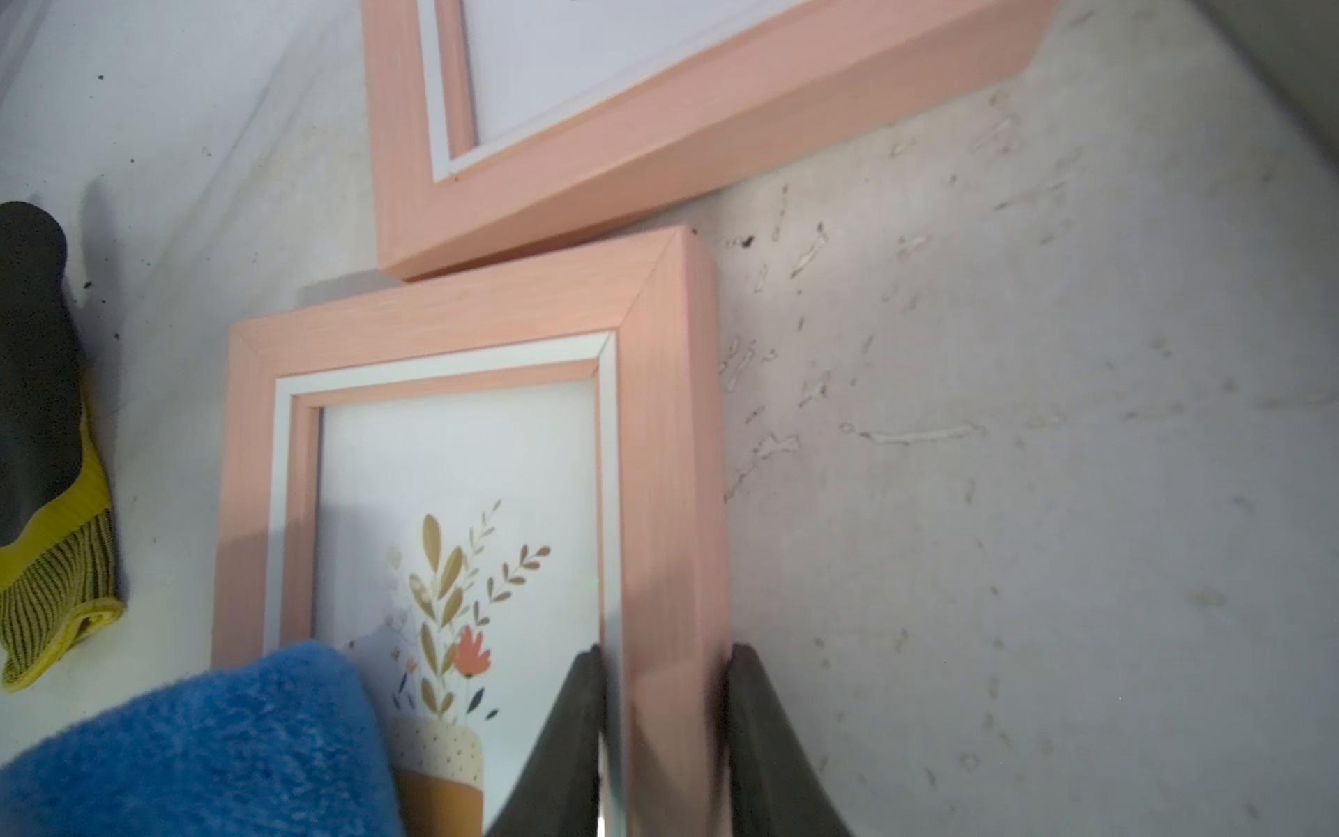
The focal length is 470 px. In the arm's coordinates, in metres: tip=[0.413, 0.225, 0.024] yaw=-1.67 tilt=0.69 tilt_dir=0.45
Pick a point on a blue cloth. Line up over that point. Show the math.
Blue cloth: at (146, 759)
Spot straight below the gripper: (665, 680)
Gap right in the image ~ -0.118 m
Gap up in the image ~ -0.025 m
Image right, in the arm's axes = (cos(yaw), sin(yaw)) = (cos(-1.67), sin(-1.67)) = (-0.099, -0.995)
Image up, in the arm's axes = (-sin(yaw), cos(yaw)) = (0.995, -0.099)
Move = gap right * image right + gap up * image up = -0.118 * (-0.099, -0.995) + (-0.025) * (0.995, -0.099) = (-0.013, 0.120) m
Target = tip + move = (0.413, 0.225) + (-0.013, 0.120) = (0.400, 0.345) m
Length of the move = sqrt((-0.013)**2 + 0.120**2) = 0.121 m
Lined up to begin with (within 0.02 m)? 0.121 >= 0.02, so no
